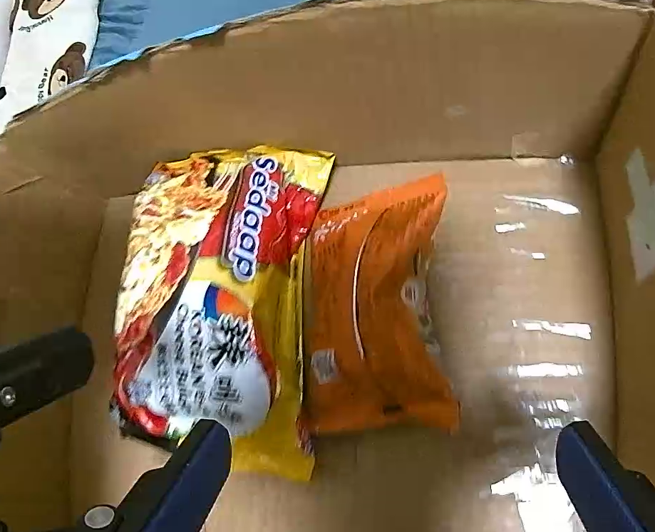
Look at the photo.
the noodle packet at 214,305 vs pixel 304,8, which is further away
the noodle packet at 214,305

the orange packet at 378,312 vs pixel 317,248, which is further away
pixel 317,248

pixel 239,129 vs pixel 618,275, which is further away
pixel 239,129

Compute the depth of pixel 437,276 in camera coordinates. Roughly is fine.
8 in

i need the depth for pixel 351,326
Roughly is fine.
7 in

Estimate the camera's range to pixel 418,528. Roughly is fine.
6 in

